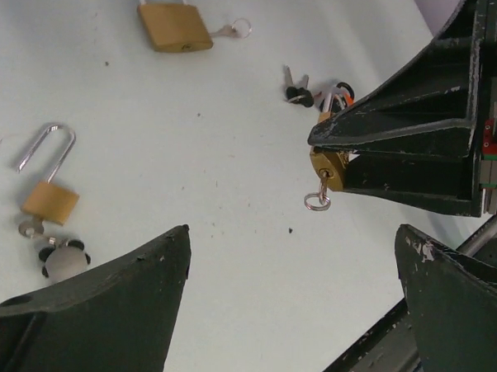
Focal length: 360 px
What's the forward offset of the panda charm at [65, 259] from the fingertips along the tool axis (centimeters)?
4.5 cm

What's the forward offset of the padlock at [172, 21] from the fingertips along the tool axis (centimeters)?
29.2 cm

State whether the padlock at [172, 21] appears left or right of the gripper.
left

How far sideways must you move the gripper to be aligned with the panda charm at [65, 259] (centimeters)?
16.7 cm to the left

